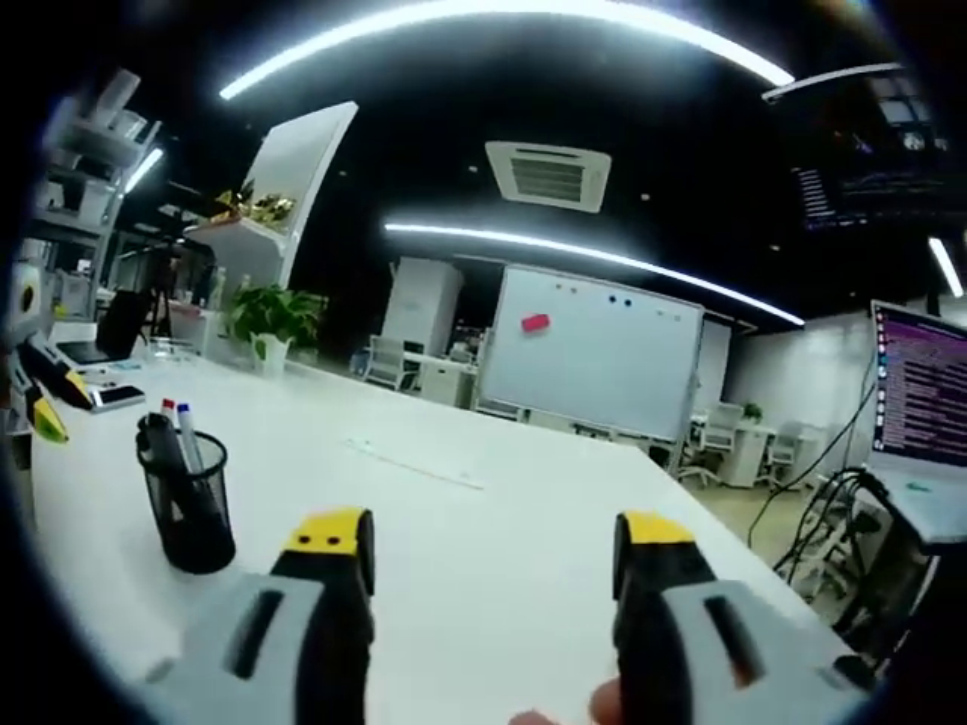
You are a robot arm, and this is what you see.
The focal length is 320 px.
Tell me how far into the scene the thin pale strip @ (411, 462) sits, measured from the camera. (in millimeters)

From where the picture was taken, the thin pale strip @ (411, 462) is about 528 millimeters away.

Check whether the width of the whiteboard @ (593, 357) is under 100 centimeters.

Yes

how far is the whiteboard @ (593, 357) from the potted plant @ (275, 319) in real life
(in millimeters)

The distance of the potted plant @ (275, 319) from the whiteboard @ (593, 357) is about 1188 millimeters.

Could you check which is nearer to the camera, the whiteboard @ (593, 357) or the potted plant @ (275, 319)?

Out of the whiteboard @ (593, 357) and the potted plant @ (275, 319), closest to the camera is the potted plant.

